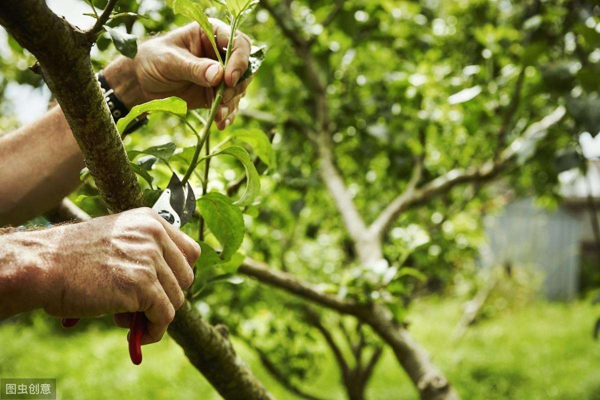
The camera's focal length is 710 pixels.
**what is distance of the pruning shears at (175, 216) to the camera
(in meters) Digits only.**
0.45

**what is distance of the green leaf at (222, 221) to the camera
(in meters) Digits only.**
0.48

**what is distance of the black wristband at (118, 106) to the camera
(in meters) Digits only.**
0.56

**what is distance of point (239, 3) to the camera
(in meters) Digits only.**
0.44

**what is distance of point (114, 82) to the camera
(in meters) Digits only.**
0.56

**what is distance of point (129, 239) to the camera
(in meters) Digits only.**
0.40

